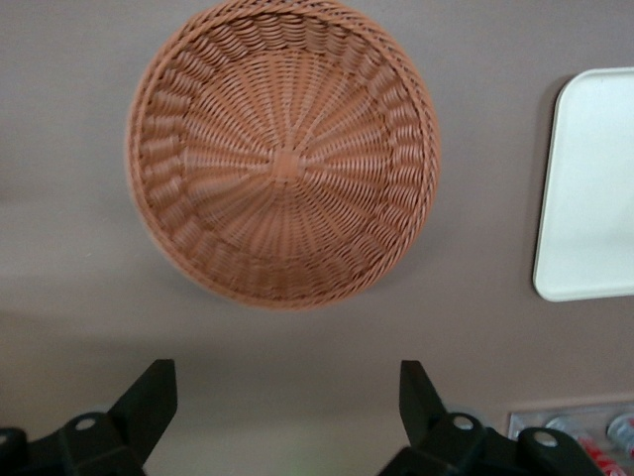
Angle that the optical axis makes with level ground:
72 deg
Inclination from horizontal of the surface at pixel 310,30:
65 deg
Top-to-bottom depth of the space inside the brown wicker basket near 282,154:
0.05m
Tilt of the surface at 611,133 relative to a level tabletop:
0 deg
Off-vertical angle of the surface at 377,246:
32 deg
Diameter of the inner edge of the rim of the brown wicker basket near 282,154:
0.28m
